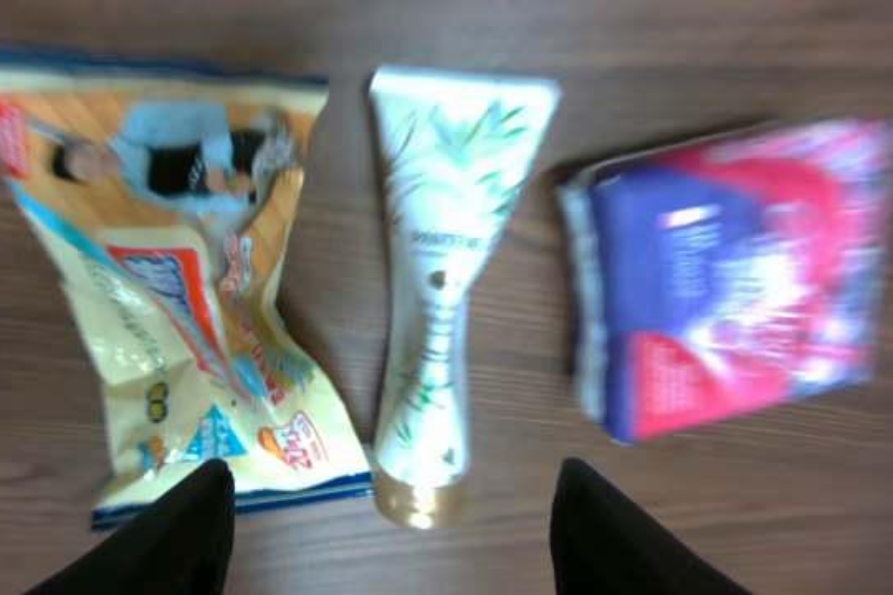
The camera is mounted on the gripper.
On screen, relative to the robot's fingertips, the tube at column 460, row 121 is higher.
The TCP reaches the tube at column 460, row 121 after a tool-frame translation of 0.03 m right, 0.04 m up and 0.16 m forward.
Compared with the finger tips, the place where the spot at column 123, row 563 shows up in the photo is lower.
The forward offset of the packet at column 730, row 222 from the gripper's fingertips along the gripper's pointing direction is 0.14 m.
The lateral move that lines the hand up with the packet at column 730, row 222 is 0.14 m right.
